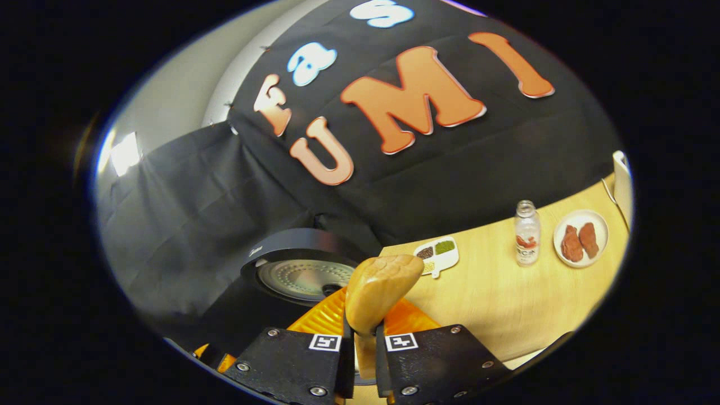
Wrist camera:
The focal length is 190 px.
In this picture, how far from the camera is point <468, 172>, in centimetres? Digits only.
49.4
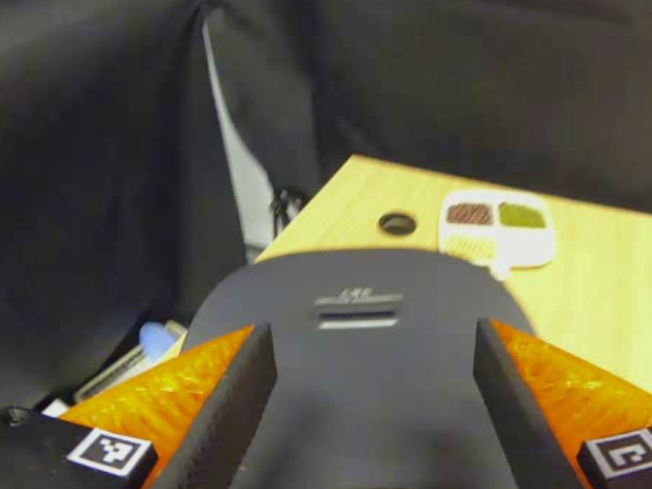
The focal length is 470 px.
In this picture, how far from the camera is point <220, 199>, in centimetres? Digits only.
120.7
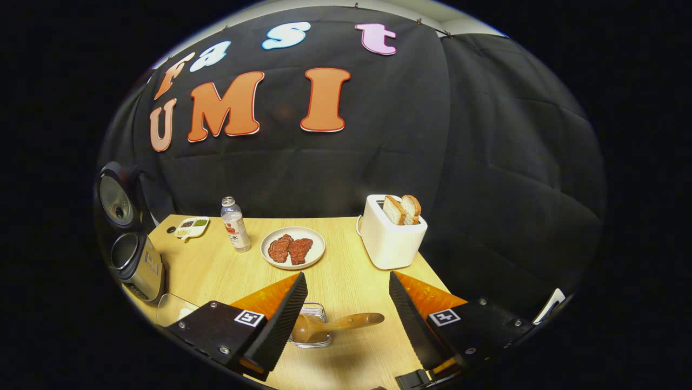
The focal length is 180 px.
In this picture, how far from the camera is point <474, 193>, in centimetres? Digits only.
56.0
